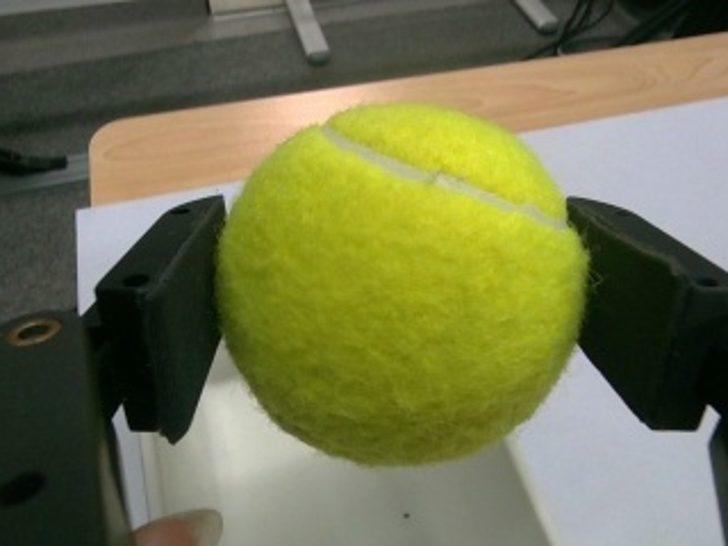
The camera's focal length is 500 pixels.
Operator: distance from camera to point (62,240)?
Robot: 1.088 m
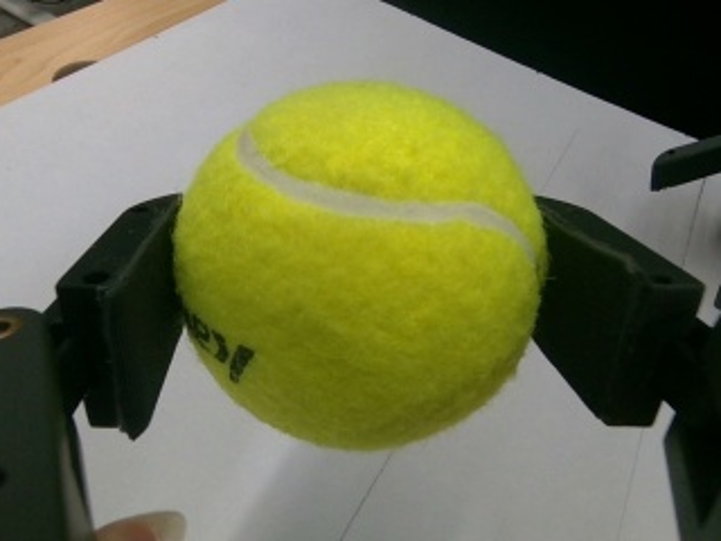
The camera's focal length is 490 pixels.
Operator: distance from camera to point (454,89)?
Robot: 0.392 m
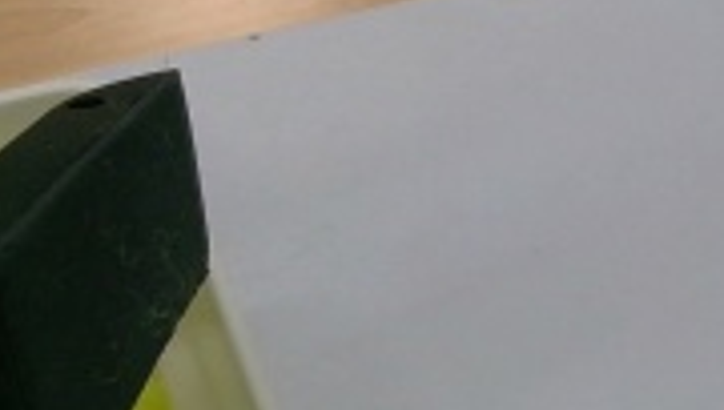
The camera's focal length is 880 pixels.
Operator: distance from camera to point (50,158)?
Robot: 0.082 m
